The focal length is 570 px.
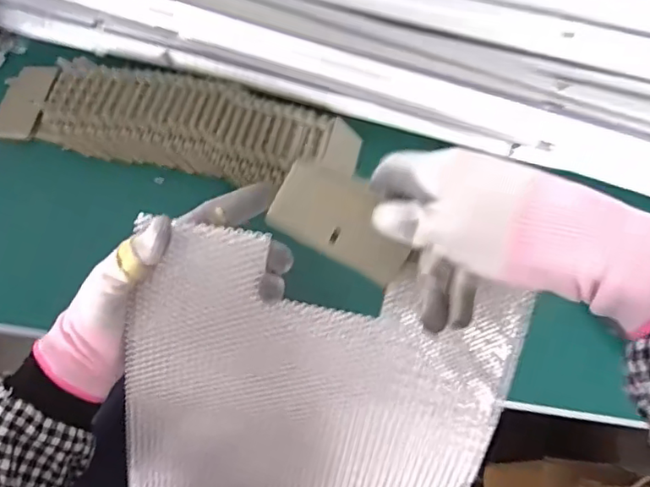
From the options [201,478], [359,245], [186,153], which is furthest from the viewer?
[186,153]

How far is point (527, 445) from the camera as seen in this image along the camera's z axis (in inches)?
50.27

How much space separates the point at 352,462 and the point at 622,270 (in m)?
0.27

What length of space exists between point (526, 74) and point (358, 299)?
0.27 metres

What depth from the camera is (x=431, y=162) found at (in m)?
0.32

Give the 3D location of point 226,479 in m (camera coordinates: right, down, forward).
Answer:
(-0.086, 0.200, 0.473)

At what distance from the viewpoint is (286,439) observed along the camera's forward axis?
0.46 meters

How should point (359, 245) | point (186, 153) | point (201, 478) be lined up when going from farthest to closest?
point (186, 153)
point (201, 478)
point (359, 245)

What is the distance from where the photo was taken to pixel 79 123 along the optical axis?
51.6 centimetres

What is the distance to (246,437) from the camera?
1.491ft

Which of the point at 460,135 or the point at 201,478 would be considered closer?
the point at 201,478

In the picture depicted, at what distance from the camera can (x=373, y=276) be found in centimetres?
36.2

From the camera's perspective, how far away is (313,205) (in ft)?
1.16

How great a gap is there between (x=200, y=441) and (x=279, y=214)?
214mm

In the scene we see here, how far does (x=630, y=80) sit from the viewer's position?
1.806 feet

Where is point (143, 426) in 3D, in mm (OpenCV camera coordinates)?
(-143, 143, 427)

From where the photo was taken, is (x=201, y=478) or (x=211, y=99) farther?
(x=211, y=99)

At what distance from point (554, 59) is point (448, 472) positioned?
366 millimetres

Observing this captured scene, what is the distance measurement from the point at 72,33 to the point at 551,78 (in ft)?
1.53

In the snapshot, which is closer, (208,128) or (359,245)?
(359,245)

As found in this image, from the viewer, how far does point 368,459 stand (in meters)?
0.45

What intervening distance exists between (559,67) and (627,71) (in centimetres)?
6.0

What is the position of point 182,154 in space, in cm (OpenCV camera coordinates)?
(-13.6, -8.3, 52.2)
